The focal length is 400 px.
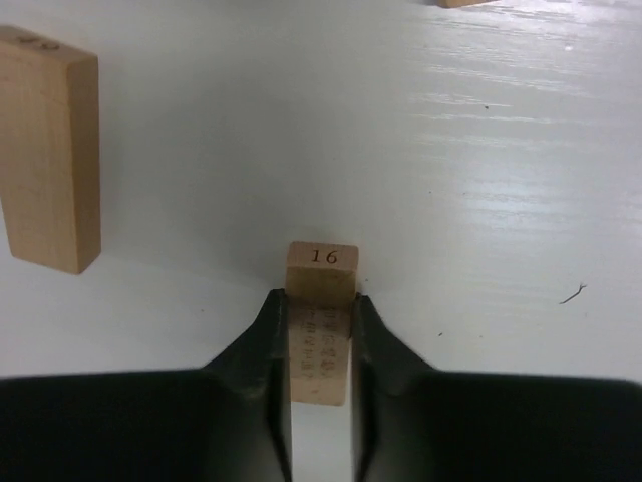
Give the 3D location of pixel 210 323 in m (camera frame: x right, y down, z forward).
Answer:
(-0.050, 0.033, 0.167)

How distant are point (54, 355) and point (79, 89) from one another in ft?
0.461

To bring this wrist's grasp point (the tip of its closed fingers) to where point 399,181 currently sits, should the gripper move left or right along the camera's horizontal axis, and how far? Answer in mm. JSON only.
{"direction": "right", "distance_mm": 25}

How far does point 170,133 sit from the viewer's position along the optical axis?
0.400ft

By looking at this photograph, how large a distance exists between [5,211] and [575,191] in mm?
182

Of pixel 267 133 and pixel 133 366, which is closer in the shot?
pixel 267 133

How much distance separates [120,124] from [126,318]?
0.087 meters

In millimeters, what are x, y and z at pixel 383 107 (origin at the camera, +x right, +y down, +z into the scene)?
(16, -39, 112)

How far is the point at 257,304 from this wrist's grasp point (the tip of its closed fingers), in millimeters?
28

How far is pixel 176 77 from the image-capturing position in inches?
4.44

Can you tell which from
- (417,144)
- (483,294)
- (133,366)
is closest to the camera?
(417,144)

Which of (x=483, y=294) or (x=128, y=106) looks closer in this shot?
(x=128, y=106)

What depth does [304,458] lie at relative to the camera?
0.220 metres

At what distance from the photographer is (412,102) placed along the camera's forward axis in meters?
0.111

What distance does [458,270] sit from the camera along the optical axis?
14.1 centimetres

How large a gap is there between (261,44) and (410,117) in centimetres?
4.6

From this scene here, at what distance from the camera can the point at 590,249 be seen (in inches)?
5.18

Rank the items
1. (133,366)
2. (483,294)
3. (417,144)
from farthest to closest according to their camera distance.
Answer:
(133,366)
(483,294)
(417,144)

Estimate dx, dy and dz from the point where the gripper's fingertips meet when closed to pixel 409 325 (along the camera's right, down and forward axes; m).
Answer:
(0.035, 0.010, 0.009)

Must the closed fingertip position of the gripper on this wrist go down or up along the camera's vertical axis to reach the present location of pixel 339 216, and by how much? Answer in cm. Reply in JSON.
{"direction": "up", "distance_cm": 3.1}

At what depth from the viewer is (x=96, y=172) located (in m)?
0.130

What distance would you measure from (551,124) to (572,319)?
79mm

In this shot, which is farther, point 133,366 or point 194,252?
point 133,366

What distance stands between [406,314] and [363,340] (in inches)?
2.43

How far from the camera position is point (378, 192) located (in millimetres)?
127

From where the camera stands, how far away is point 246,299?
158 mm

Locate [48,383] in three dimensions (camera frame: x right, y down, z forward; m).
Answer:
(-0.023, 0.011, 0.033)
